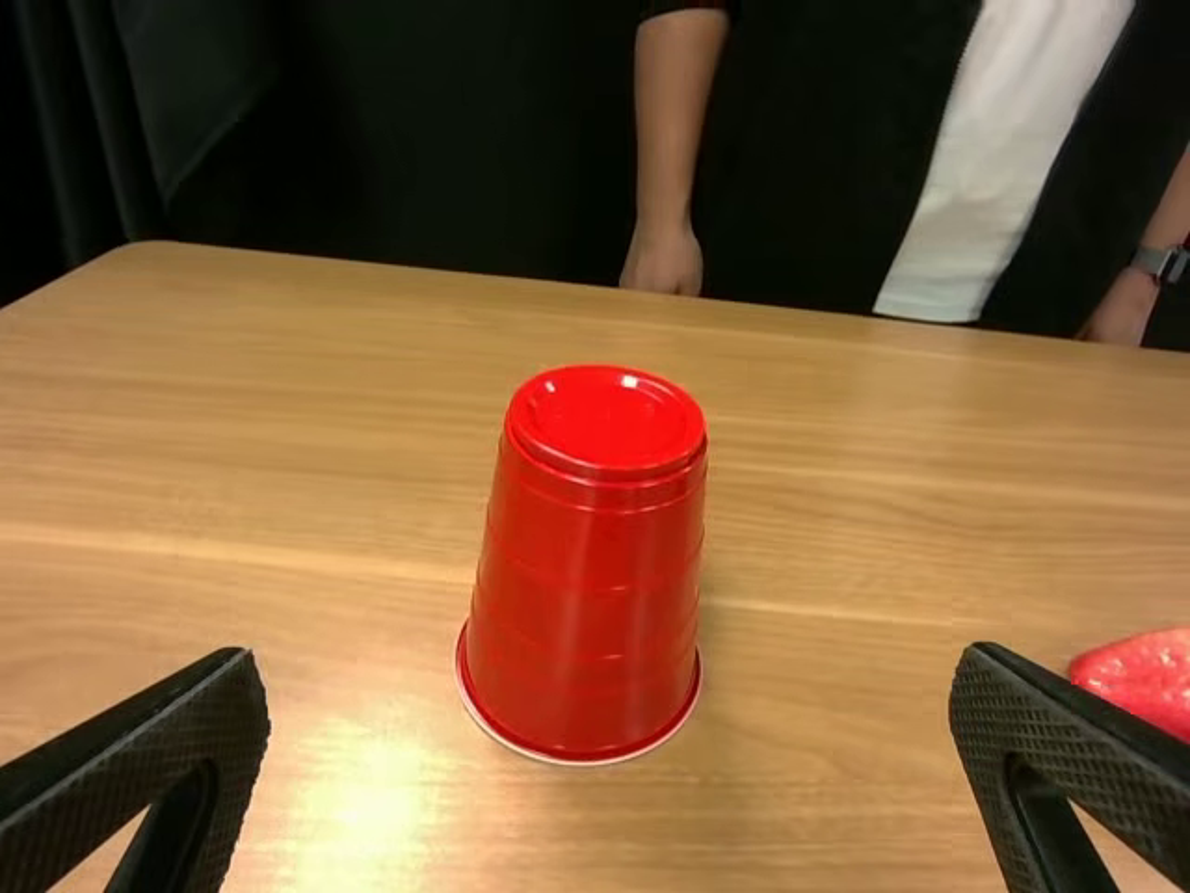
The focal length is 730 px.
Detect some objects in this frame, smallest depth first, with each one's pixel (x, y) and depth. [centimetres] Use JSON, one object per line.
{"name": "red plastic cup", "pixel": [577, 642], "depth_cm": 22.7}
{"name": "red object", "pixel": [1148, 676], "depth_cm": 26.3}

